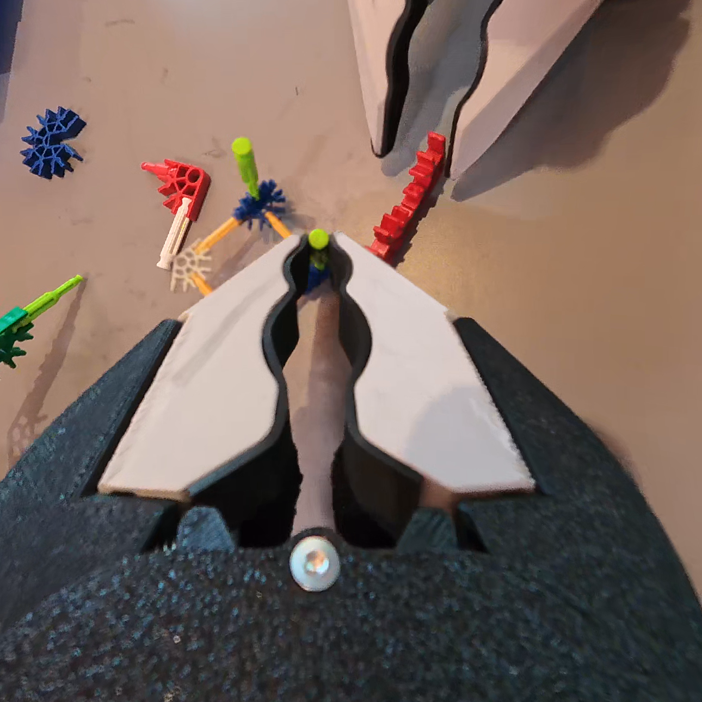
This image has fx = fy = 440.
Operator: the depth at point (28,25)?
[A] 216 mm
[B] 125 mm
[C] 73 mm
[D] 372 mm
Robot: A
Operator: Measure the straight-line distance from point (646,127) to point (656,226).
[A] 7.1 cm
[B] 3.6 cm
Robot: B
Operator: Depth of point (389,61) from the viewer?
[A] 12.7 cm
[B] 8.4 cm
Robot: A
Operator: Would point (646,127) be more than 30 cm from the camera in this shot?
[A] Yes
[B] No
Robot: B
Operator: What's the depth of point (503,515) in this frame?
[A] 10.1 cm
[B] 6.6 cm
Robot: B
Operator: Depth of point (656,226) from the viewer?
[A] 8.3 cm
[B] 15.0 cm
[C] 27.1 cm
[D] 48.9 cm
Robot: B
